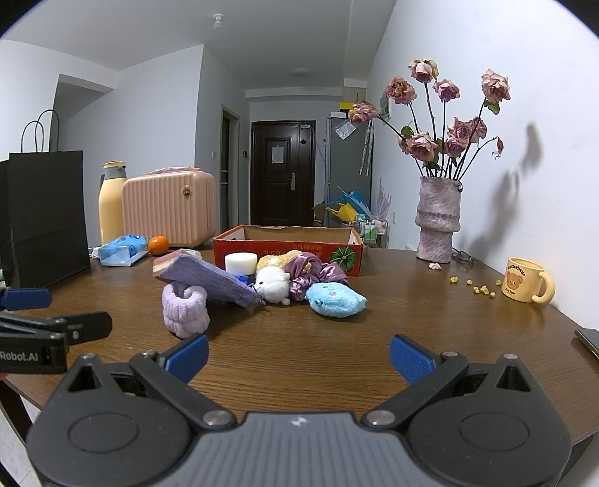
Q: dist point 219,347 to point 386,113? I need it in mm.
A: 2541 mm
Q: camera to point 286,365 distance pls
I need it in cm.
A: 30.3 cm
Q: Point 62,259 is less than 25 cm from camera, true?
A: No
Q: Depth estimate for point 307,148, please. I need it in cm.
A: 488.0 cm
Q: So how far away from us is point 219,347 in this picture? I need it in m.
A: 0.332 m
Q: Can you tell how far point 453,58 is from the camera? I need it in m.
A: 0.801 m
